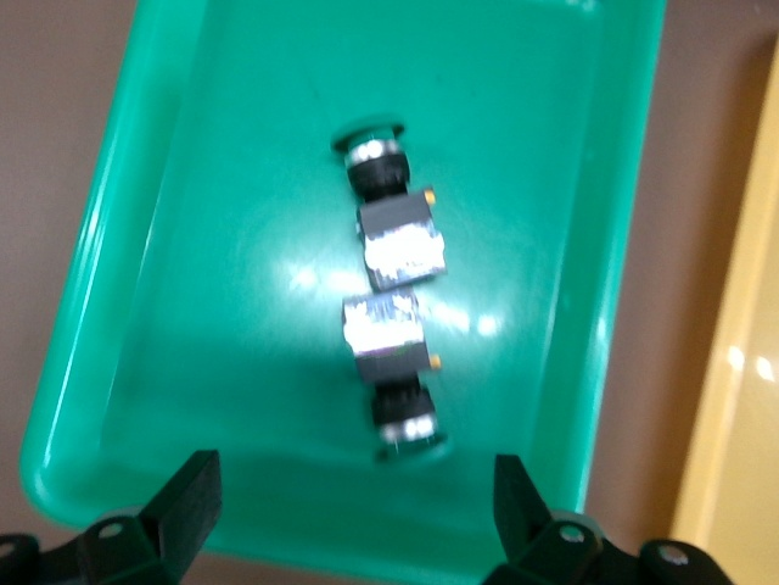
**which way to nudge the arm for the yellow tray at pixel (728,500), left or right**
Right

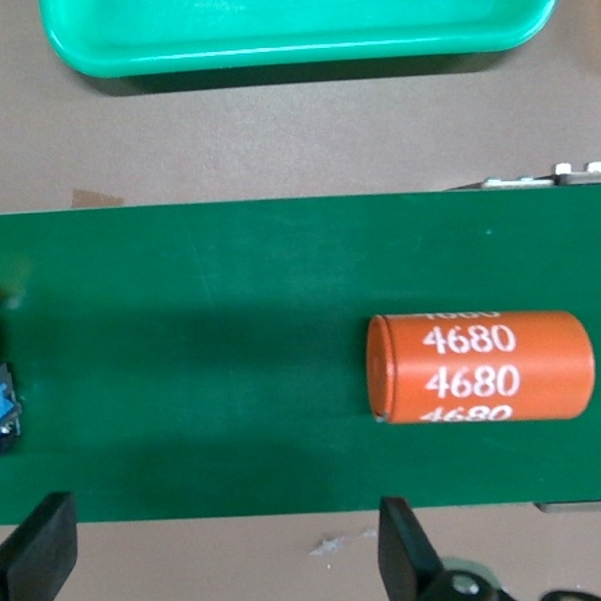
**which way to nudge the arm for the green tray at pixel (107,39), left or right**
Left

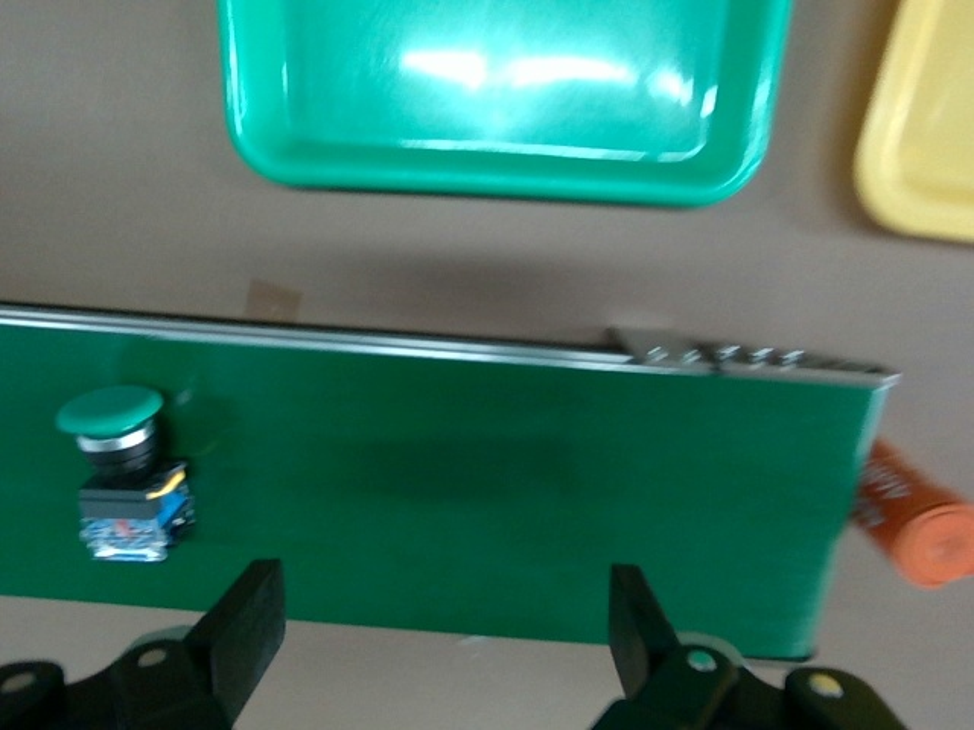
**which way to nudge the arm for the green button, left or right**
Left

